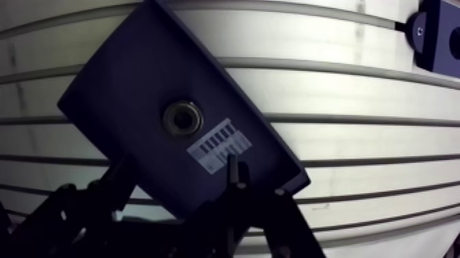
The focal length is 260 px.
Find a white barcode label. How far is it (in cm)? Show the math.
Pixel: (224, 141)
Opposite edges: (199, 163), (240, 131)
Size in the image = √((240 - 199)² + (163 - 131)²) = 52 px
Actual size ≈ 5.0 cm
Distance = focal length × actual size / size in the image = 260 × 5.0 / 52 = 25.0 cm
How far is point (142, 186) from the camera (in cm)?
23.2
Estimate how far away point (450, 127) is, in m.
0.249
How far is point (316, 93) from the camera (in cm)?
23.0
